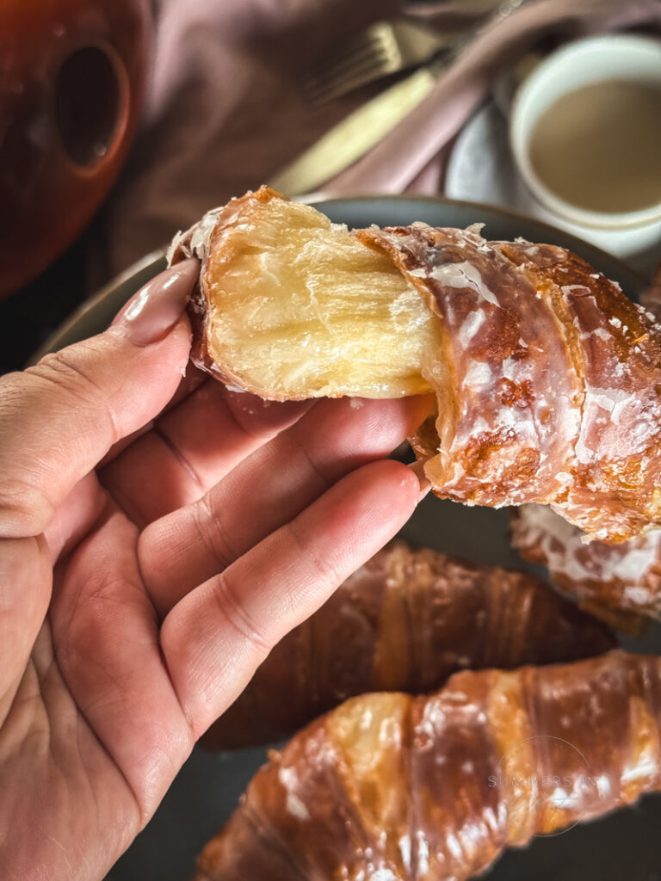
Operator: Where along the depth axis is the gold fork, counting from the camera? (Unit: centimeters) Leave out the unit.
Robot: 45.0
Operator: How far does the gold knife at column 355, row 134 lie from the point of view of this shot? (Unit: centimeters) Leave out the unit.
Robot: 44.4
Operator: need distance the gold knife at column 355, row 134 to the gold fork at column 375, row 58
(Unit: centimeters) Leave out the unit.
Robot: 3.1
